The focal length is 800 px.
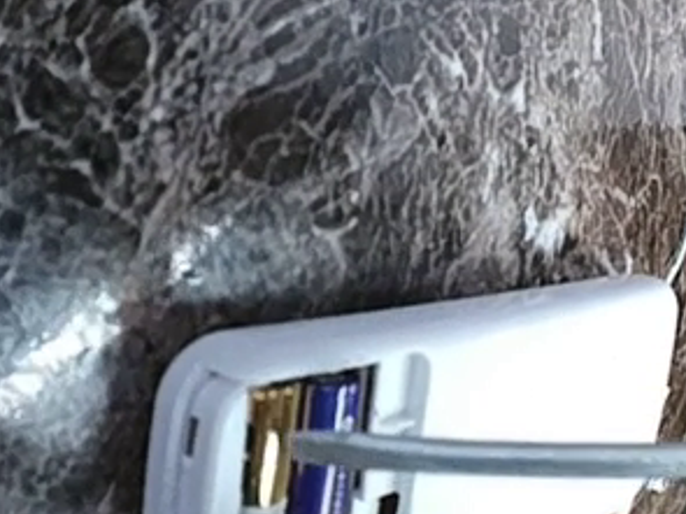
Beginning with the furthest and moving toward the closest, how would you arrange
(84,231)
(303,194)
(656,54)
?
(656,54) > (303,194) > (84,231)

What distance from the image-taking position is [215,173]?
0.097 m

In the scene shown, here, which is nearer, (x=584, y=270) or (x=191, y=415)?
(x=191, y=415)

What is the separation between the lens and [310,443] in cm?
9.3

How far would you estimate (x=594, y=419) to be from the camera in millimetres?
145

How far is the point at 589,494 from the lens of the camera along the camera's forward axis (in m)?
0.150

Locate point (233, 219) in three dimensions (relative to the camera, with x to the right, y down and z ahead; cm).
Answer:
(-1.4, -0.5, 10.0)

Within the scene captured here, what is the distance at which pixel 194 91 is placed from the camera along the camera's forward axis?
3.64 inches

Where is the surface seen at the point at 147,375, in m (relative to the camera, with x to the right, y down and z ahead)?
(-0.023, 0.015, 0.094)

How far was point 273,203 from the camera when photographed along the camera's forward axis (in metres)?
0.105

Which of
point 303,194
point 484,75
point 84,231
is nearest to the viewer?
point 84,231

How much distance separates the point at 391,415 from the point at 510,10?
78 mm

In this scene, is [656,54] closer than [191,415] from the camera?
No

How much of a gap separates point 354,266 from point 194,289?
0.029 metres

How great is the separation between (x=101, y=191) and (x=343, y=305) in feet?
0.145

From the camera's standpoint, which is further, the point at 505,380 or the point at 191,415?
the point at 505,380

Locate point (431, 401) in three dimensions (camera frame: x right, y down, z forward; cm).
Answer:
(1.2, 2.0, 10.7)

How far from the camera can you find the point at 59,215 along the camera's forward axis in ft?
0.270

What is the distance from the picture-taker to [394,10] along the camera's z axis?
0.382 feet

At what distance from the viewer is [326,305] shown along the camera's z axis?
0.115 meters

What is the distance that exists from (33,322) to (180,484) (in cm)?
2.5

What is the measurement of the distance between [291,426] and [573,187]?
96 mm
